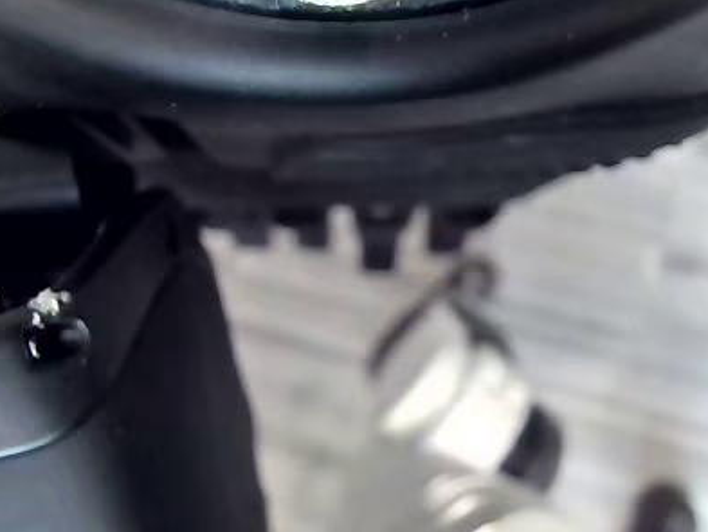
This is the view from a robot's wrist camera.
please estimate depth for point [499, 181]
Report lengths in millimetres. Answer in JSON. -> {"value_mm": 75}
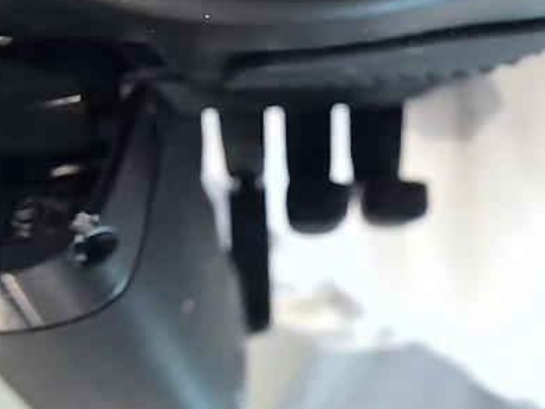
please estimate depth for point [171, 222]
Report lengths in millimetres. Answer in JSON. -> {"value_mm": 64}
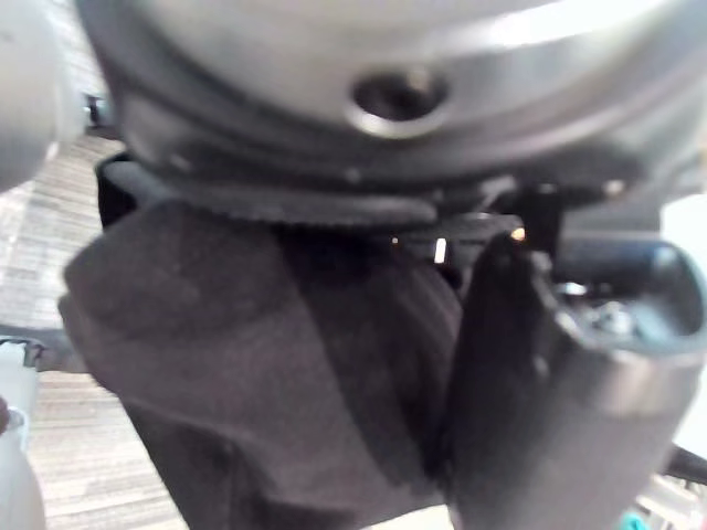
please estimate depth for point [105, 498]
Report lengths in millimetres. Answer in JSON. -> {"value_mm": 726}
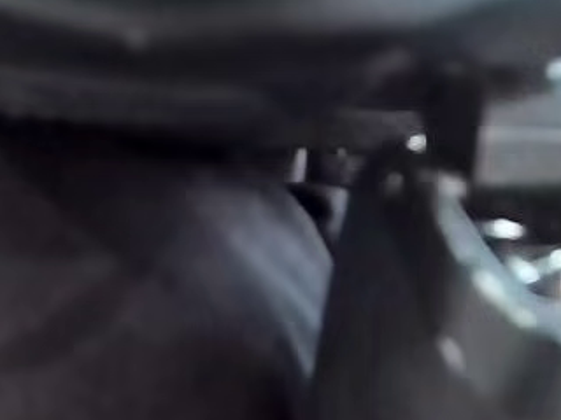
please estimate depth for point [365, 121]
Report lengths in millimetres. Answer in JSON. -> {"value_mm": 74}
